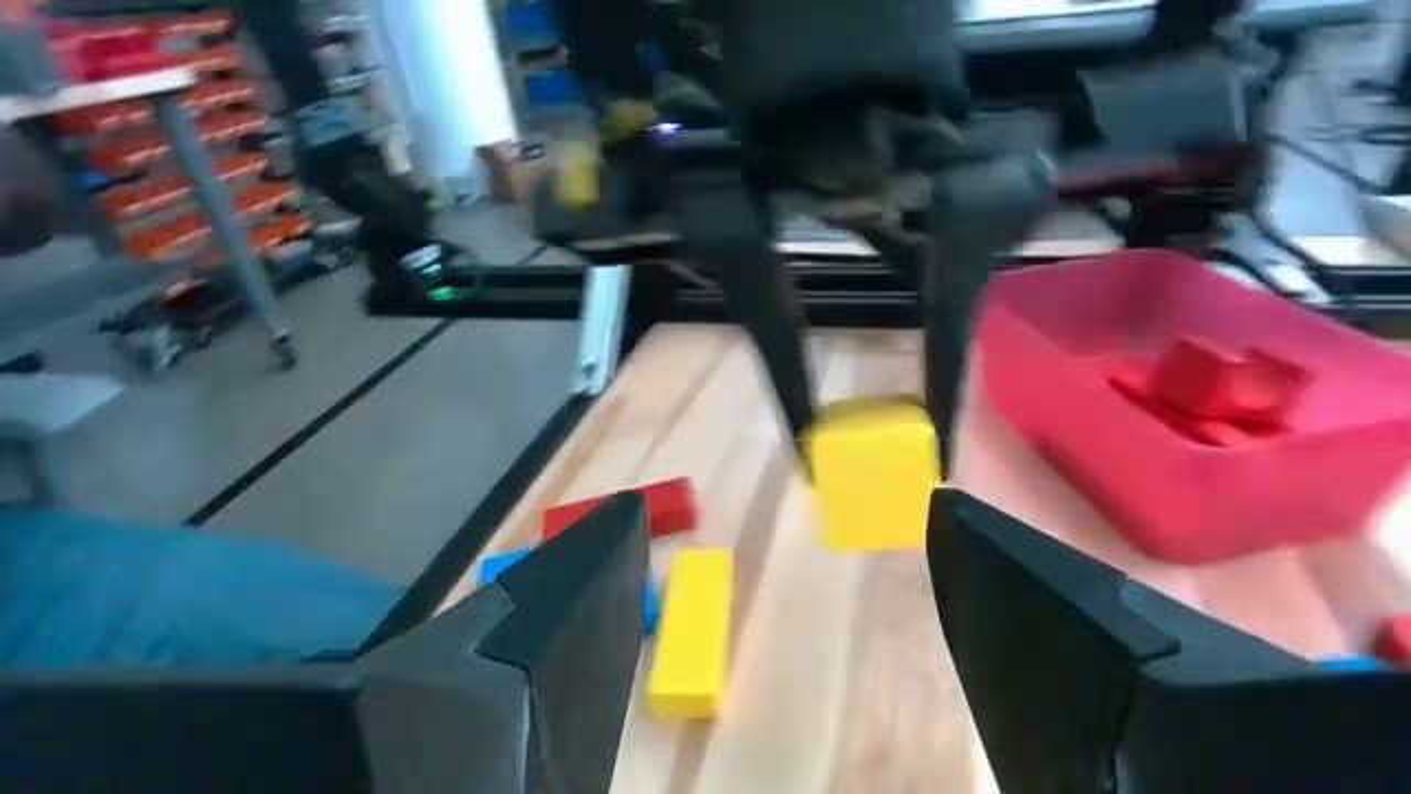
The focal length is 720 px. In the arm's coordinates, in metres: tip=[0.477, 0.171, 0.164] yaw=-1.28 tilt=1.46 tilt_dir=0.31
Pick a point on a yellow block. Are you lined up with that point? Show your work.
Yellow block: pixel (693, 636)
Going straight down, the gripper lands: below the picture
Offset right in the picture ≈ -0.036 m
Offset up in the picture ≈ 0.116 m
Picture right, in the arm's axes = (cos(yaw), sin(yaw)) = (cos(-1.28), sin(-1.28)) = (0.287, -0.958)
Picture up, in the arm's axes = (-sin(yaw), cos(yaw)) = (0.958, 0.287)
Move = offset right * picture right + offset up * picture up = -0.036 * (0.287, -0.958) + 0.116 * (0.958, 0.287) = (0.101, 0.068) m
Goal = tip + move = (0.477, 0.171) + (0.101, 0.068) = (0.578, 0.239) m
Distance to move = sqrt(0.101^2 + 0.068^2) = 0.122 m
Lined up (within 0.02 m)? 0.122 >= 0.02, so no
